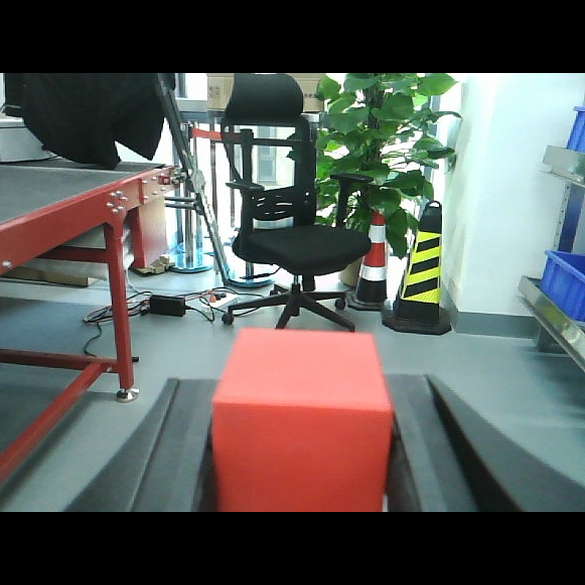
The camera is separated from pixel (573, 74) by six feet.
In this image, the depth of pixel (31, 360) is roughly six feet.
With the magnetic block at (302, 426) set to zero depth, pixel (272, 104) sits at seven feet.
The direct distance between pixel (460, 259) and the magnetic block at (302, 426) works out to eight feet.
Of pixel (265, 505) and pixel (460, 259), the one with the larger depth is pixel (460, 259).
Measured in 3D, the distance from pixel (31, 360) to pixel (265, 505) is six feet.
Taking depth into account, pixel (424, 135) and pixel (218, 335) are five feet apart.
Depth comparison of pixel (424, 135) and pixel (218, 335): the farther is pixel (424, 135).
